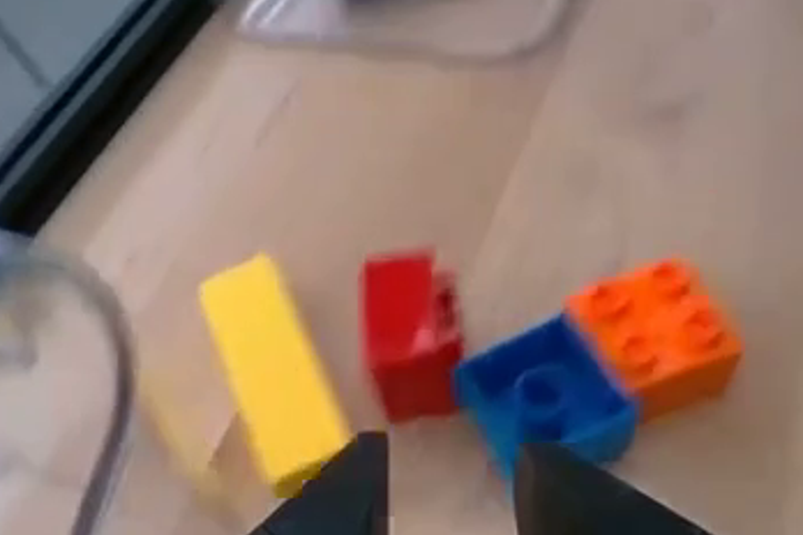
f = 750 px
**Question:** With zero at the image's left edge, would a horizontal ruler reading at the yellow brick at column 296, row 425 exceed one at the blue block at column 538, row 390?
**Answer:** no

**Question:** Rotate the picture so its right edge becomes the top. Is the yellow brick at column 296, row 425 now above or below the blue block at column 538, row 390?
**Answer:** below

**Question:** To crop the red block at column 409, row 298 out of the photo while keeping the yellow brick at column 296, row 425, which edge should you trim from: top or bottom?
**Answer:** top

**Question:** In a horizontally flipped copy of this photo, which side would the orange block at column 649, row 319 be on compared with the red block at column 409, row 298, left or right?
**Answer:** left

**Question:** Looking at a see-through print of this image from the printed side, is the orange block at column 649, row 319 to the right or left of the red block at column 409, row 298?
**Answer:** right

